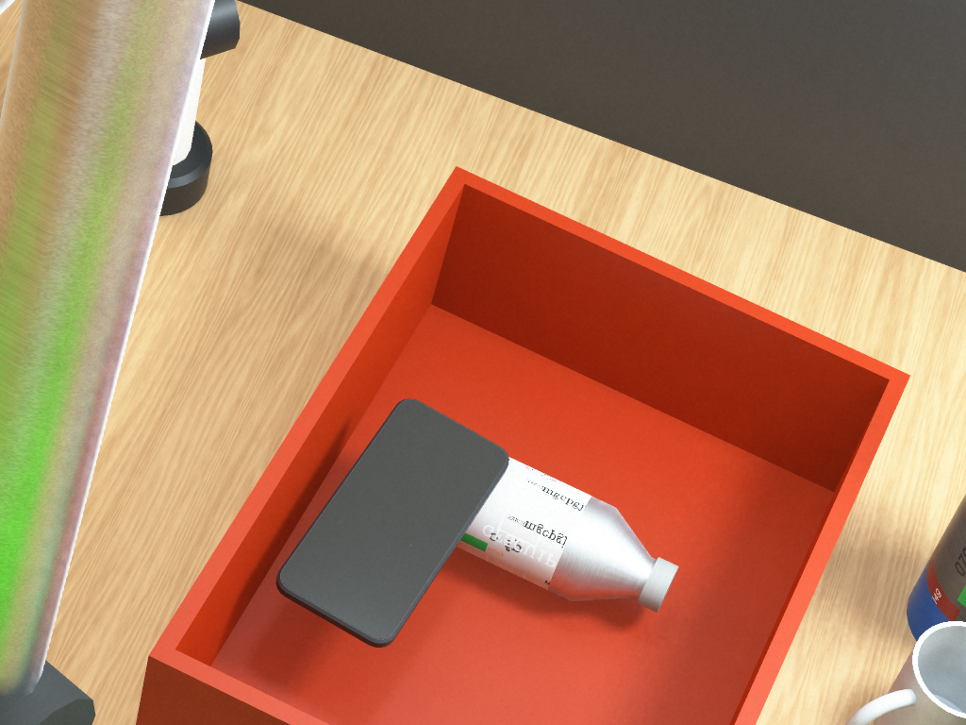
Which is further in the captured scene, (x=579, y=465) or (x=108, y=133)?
(x=579, y=465)

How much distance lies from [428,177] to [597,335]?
187 mm

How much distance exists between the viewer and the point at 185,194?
1.836 meters

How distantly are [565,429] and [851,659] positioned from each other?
0.226 m

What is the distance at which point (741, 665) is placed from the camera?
67.68 inches

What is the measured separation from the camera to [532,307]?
1.805 metres

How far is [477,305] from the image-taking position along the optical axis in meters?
1.825

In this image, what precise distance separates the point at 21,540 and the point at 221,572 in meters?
0.317

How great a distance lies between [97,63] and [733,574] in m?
0.805

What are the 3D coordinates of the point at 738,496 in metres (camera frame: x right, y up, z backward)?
(0.158, -0.082, -1.795)

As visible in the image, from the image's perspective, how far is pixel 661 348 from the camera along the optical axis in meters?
1.783

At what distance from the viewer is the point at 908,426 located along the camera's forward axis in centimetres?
185.9

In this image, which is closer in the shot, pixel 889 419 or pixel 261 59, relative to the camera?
pixel 889 419

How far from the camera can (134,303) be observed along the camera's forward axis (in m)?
1.172

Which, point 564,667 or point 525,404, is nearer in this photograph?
point 564,667

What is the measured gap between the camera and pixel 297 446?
161.0 centimetres

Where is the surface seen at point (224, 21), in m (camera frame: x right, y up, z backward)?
(-0.155, 0.204, -1.741)
